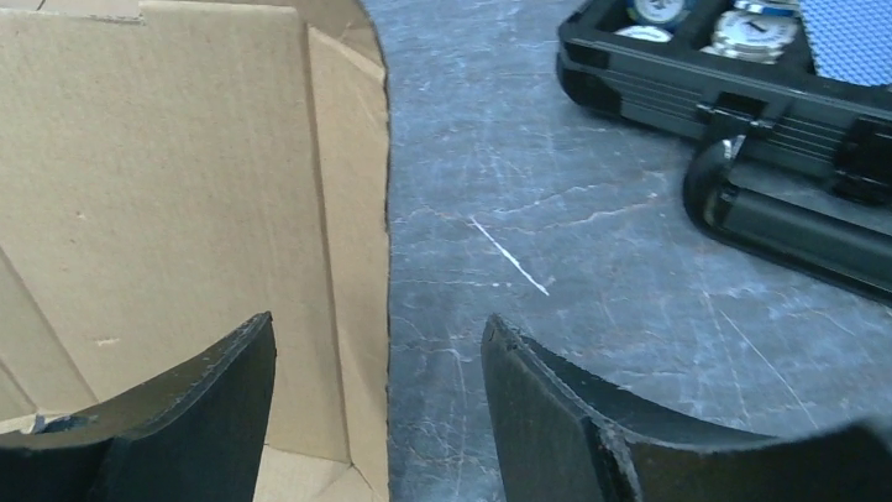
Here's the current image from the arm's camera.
If the robot shifts sideways to the camera's left, does it go away from or toward the cardboard at (125,120)?
toward
Suppose the cardboard at (125,120) gets nudged to the left in the picture; would it end up more centred?
no
